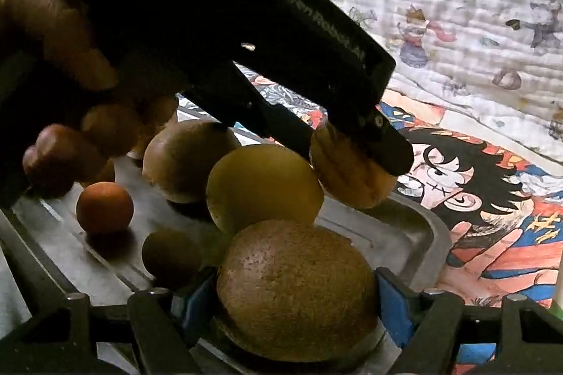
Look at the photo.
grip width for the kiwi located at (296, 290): 53 millimeters
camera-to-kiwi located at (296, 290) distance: 112 millimeters
